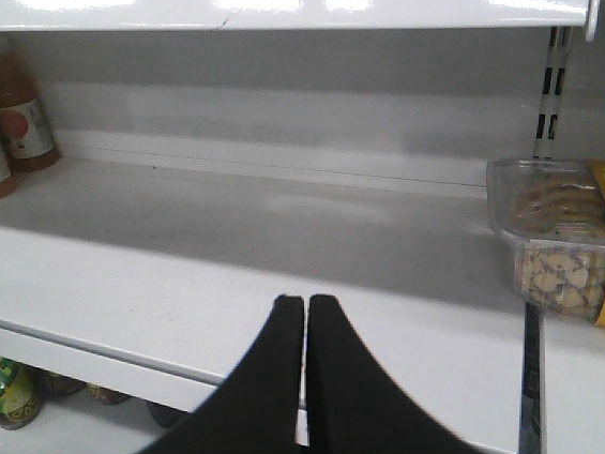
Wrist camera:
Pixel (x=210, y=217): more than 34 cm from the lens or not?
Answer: yes
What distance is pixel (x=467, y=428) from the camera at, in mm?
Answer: 368 mm
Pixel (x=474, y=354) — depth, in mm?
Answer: 425 mm
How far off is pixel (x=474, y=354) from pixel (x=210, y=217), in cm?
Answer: 36.3 cm
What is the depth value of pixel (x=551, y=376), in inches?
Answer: 15.7 in
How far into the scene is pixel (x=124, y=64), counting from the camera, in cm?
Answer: 74.3 cm
